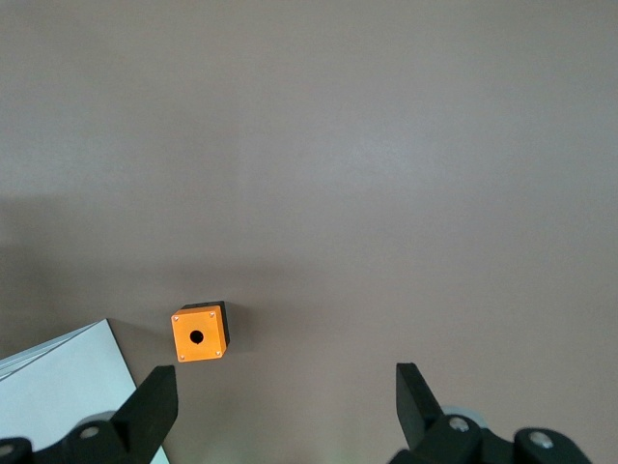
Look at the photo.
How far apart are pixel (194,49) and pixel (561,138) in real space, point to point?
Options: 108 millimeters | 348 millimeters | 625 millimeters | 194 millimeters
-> 625 millimeters
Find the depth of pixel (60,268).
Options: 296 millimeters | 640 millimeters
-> 640 millimeters
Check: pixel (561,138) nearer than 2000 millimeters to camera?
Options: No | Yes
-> Yes
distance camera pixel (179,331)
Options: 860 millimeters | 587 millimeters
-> 587 millimeters
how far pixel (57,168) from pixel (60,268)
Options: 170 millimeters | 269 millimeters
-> 170 millimeters
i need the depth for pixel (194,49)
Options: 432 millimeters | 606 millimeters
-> 606 millimeters
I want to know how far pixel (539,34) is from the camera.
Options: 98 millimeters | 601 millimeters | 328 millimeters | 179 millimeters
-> 601 millimeters
